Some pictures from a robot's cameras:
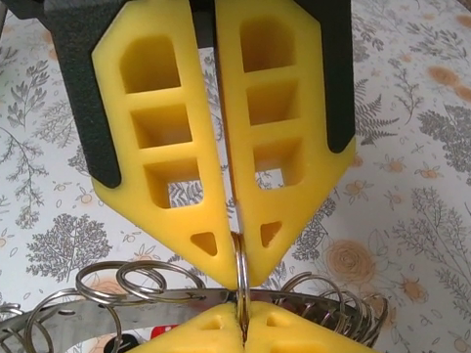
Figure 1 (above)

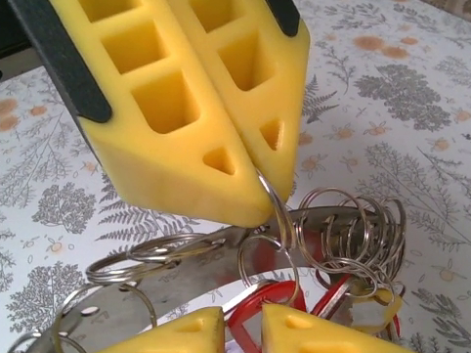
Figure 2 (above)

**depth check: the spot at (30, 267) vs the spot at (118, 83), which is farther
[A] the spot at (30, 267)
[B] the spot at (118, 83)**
A

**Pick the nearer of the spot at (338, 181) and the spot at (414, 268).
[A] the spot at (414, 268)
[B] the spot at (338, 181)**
A

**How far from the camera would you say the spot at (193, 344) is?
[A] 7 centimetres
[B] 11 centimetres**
A

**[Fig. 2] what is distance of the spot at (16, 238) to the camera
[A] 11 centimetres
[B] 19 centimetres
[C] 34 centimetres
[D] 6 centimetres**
C

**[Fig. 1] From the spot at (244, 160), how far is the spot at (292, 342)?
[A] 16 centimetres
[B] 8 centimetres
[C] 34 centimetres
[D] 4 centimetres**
D

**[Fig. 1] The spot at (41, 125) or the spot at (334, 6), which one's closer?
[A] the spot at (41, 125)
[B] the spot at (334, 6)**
B

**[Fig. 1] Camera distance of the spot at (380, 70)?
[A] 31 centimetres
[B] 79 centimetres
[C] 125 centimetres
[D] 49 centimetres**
D

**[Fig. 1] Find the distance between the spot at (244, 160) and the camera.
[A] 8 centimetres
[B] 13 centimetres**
A

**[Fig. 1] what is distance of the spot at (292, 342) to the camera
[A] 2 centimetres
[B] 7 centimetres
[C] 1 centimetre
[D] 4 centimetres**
B

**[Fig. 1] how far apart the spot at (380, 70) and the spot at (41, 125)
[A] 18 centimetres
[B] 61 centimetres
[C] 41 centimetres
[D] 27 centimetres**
C

